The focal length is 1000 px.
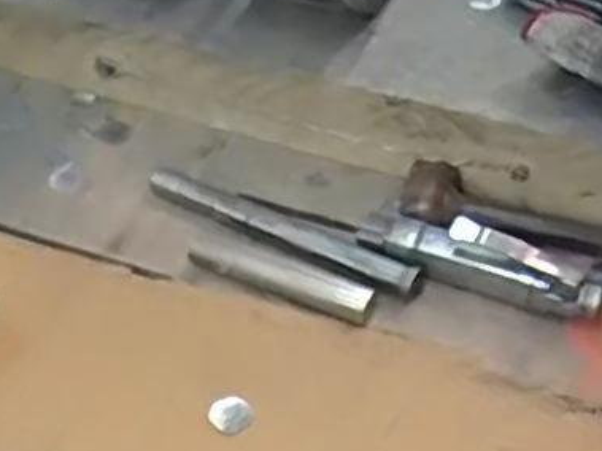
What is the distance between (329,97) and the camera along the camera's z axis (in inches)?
26.11

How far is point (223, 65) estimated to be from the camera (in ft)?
2.27

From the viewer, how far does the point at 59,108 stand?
76.8 cm

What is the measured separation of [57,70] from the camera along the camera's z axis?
2.518 ft

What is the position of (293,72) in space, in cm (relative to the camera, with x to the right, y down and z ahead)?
(-0.5, -10.2, 66.9)

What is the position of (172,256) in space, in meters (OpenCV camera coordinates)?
(-0.082, 0.020, 0.647)

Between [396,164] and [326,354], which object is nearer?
[326,354]

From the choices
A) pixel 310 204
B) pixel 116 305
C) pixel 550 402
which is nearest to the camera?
pixel 550 402

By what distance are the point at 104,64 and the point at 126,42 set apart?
0.03m

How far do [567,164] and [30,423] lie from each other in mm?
356

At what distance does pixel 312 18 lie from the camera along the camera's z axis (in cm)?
70.5

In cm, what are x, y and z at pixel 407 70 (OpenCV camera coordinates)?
(7.0, -10.2, 65.7)

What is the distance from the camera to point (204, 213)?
665 millimetres

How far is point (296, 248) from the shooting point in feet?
2.08

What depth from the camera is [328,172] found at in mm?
696

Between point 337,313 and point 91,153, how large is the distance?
0.24 metres

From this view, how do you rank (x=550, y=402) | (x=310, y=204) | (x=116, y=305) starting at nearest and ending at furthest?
(x=550, y=402), (x=116, y=305), (x=310, y=204)

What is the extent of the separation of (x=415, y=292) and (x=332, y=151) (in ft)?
0.43

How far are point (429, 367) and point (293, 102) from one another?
0.692ft

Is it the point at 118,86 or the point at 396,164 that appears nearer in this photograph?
the point at 396,164

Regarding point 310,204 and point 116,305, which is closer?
point 116,305

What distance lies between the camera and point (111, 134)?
0.74 meters

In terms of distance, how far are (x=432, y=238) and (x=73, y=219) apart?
0.24m
